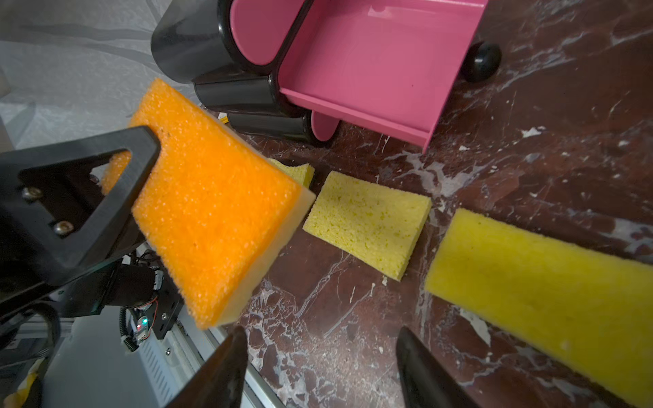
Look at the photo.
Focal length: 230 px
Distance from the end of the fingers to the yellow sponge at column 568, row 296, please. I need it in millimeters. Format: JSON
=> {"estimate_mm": 160}
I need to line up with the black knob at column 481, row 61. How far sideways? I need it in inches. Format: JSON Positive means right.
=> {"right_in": 5.4}
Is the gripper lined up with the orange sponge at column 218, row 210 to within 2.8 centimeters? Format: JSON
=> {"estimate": false}
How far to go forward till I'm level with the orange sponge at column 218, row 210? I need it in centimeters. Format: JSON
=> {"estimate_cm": 2.9}
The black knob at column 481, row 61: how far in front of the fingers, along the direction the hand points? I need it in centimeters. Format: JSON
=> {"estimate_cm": 16.4}
